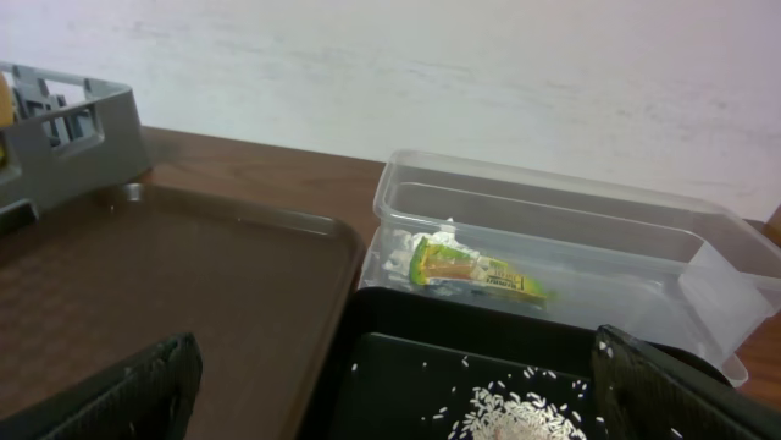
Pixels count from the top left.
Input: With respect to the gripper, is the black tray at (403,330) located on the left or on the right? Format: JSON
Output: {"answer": "right"}
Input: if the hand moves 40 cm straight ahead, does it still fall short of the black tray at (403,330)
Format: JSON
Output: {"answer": false}
